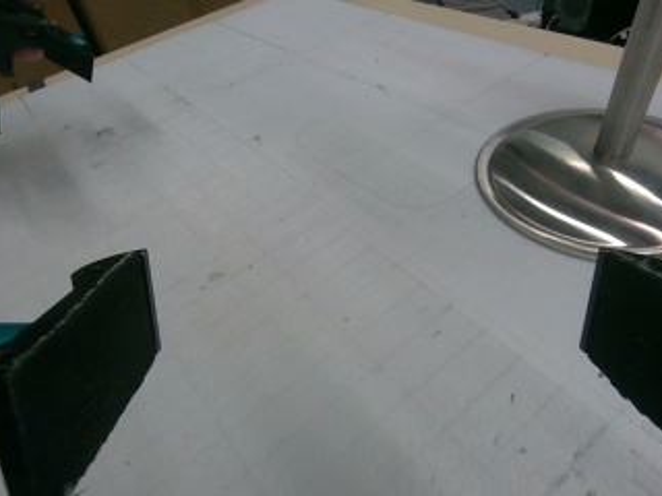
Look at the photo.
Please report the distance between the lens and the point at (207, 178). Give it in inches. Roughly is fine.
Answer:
13 in
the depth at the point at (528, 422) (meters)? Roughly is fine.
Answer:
0.18 m
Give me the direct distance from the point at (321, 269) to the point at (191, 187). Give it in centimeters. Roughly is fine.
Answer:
13 cm
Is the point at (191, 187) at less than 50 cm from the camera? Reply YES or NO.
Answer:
YES
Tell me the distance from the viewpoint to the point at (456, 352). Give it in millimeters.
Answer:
206 mm
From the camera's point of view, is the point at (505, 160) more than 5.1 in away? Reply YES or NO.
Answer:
YES
